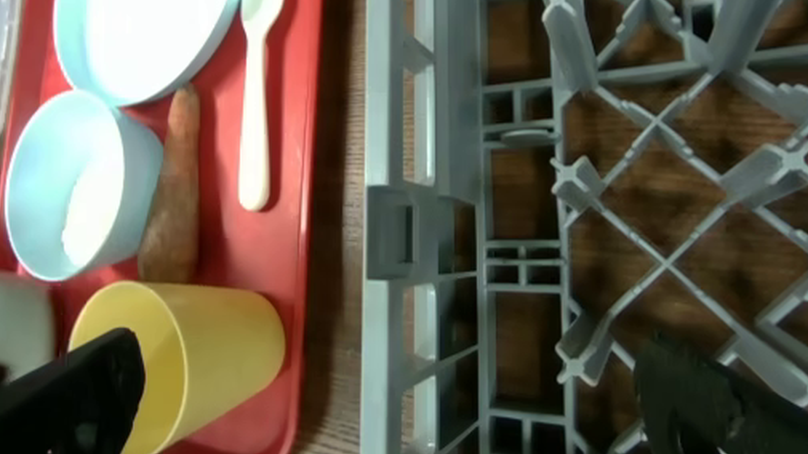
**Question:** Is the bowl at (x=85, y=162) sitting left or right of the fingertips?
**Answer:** left

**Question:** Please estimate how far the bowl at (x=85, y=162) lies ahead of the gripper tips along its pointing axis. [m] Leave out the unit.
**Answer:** 0.260

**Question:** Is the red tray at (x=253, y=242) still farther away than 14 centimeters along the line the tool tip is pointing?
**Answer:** yes

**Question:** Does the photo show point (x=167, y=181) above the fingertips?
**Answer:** yes

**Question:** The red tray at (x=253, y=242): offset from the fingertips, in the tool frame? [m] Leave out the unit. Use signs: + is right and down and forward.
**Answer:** (-0.080, 0.096, 0.186)

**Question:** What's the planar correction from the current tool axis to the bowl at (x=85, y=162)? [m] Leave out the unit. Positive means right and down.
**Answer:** (-0.216, 0.078)

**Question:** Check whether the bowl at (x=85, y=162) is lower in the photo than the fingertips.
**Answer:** no

